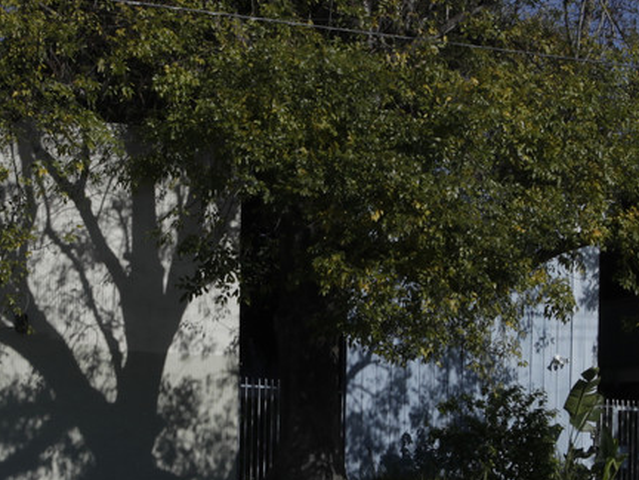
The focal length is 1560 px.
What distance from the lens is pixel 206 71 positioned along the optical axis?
1918 centimetres

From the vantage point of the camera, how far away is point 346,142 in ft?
59.6

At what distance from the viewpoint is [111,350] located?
80.0ft

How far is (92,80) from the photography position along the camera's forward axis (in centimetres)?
1998

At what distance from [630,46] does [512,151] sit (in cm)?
423

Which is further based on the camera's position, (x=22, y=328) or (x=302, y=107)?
(x=22, y=328)

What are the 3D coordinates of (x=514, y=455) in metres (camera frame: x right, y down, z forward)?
(3.12, 3.45, 24.82)

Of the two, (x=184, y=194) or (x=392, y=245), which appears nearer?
(x=392, y=245)

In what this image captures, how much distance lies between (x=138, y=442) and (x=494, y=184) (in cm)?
859

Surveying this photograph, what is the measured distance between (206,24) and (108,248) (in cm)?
552

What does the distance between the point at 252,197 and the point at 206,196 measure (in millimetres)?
1007

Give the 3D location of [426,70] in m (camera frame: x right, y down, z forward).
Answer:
(1.32, -2.08, 19.25)

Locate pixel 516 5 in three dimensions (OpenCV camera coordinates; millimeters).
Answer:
(2916, -3456, 23033)

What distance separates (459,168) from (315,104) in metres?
1.86

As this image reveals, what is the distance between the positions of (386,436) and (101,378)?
15.9ft

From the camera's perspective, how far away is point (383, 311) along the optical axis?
721 inches

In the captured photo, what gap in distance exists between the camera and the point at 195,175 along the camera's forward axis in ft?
63.9

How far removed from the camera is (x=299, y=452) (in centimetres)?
2197

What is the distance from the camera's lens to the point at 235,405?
82.1 ft

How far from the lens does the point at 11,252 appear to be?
22.0 meters

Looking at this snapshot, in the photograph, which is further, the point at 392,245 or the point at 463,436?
the point at 463,436
